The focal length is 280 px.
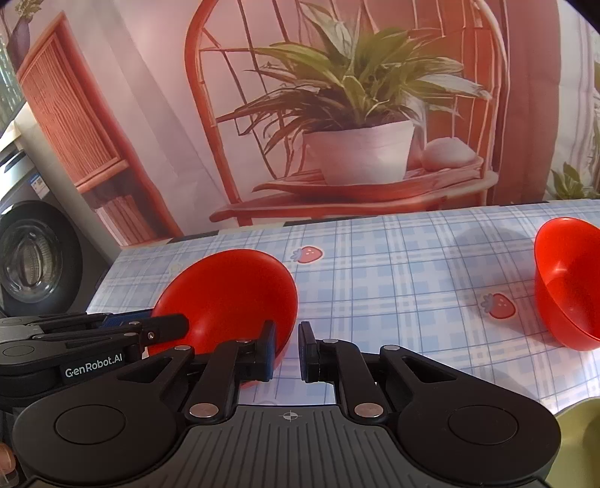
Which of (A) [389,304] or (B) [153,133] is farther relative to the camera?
(B) [153,133]

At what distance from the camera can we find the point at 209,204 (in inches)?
17.29

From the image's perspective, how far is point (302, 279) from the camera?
258mm

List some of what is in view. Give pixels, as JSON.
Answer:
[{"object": "washing machine", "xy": [30, 255]}]

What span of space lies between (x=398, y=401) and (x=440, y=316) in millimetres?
152

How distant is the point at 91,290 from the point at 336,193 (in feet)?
3.985

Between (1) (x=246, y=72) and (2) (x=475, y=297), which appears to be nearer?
(2) (x=475, y=297)

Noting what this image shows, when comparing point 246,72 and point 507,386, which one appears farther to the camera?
point 246,72

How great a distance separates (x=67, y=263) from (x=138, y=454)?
1.268m

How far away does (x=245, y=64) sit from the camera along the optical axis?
0.269 metres

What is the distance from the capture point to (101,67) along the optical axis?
0.259m

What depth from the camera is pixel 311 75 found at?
0.902ft

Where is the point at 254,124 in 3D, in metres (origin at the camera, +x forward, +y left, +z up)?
(0.330, 0.041, 0.176)

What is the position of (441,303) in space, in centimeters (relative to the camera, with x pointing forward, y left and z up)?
(19.7, -12.2, -3.3)

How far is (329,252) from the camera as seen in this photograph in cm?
27.4

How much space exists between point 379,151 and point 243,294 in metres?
0.262

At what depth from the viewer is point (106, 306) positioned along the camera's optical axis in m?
0.322

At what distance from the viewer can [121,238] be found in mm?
516
